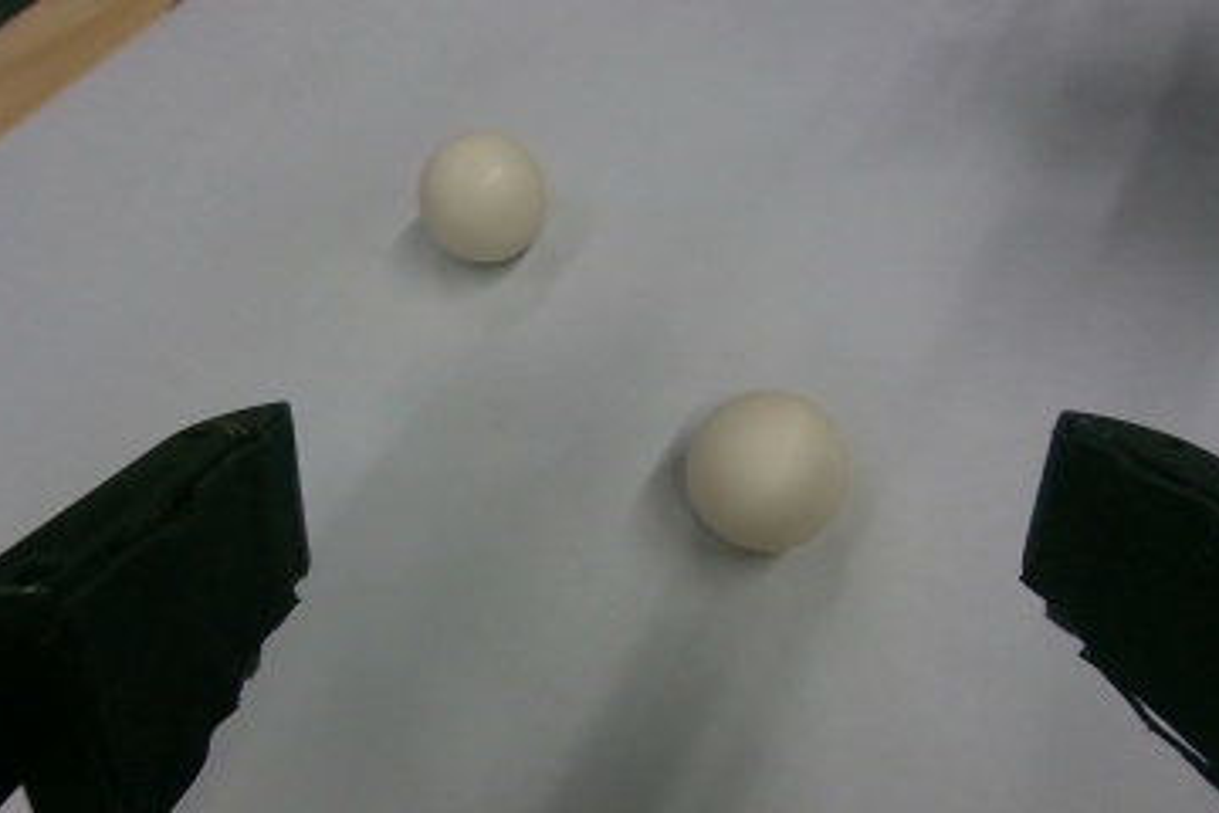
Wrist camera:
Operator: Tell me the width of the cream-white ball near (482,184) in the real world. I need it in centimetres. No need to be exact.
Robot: Around 4 cm, I'd say.
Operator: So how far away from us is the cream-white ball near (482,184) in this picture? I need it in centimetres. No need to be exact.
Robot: I'd say 22 cm.
